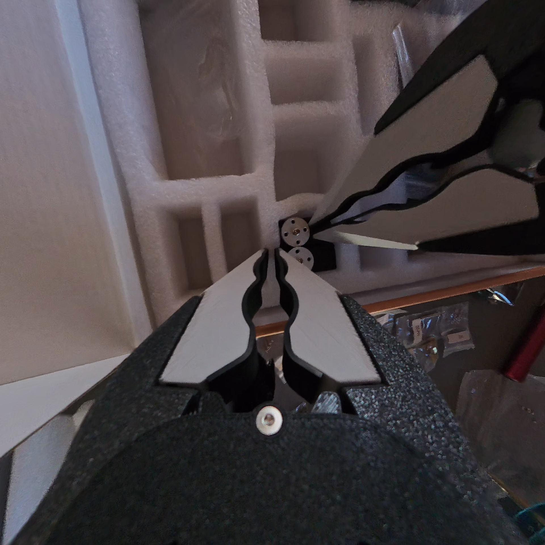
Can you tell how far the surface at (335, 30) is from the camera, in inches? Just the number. 6
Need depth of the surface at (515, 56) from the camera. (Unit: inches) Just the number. 3
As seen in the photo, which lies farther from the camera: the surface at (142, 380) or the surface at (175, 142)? surface at (175, 142)
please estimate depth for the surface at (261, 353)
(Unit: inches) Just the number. 9
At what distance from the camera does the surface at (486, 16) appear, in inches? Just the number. 3
